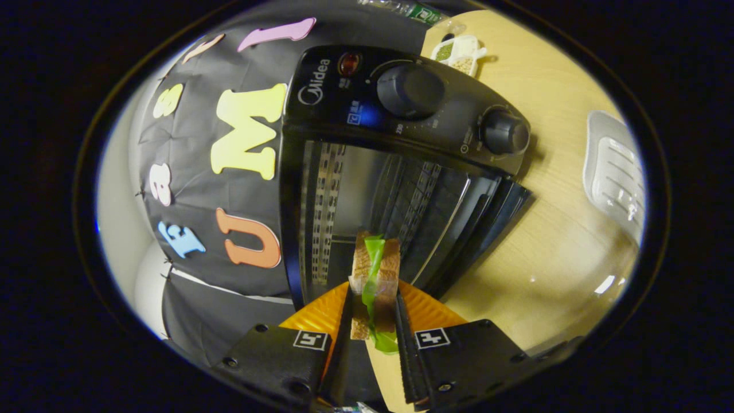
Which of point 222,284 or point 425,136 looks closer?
point 425,136

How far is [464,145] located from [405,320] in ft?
0.38

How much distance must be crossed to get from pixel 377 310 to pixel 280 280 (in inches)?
31.04

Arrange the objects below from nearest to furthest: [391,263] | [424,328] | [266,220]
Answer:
[424,328]
[391,263]
[266,220]

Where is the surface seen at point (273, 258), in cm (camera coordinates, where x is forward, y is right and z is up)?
(65.0, -38.2, -22.1)

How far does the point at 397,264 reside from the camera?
125mm

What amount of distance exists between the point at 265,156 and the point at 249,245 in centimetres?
40.9

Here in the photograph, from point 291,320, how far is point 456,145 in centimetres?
14.5

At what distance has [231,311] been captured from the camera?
0.57 metres

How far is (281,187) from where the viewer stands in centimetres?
9.2

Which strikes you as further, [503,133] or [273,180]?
[273,180]

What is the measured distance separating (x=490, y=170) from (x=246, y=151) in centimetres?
61.3

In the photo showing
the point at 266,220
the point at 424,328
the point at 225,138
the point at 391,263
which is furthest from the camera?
the point at 266,220

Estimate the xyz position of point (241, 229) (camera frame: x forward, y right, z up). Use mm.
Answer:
(579, -488, -84)

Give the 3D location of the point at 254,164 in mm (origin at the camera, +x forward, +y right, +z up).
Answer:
(479, -357, 162)

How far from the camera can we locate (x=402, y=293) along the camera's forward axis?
4.42 inches

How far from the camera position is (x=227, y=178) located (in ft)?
1.59

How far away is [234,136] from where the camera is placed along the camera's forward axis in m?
0.41

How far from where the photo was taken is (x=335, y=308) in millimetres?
95

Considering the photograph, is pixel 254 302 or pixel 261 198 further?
pixel 254 302

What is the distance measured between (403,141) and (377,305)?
114 mm

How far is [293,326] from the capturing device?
71 mm

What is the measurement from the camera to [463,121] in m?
0.08
